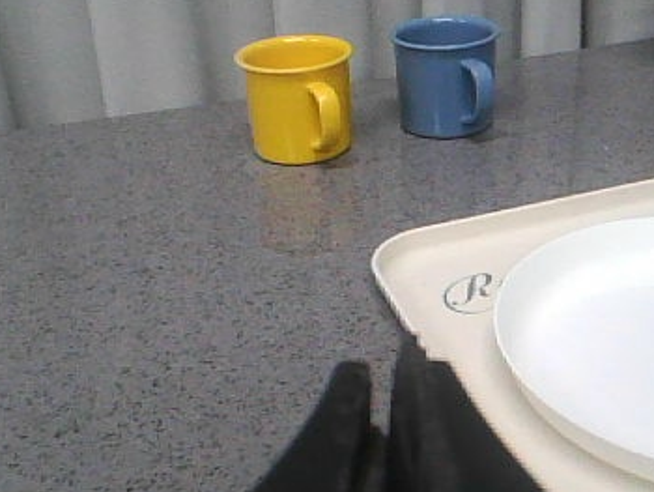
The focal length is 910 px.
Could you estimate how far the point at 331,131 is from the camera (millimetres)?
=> 581 millimetres.
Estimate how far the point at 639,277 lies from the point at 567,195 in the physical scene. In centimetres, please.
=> I get 10.7 centimetres.
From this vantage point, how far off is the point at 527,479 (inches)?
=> Maybe 3.5 inches.
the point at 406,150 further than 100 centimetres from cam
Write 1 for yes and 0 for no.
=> 0
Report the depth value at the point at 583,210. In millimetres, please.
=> Maybe 503 millimetres.
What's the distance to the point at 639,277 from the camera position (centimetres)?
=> 43.9 centimetres or so.
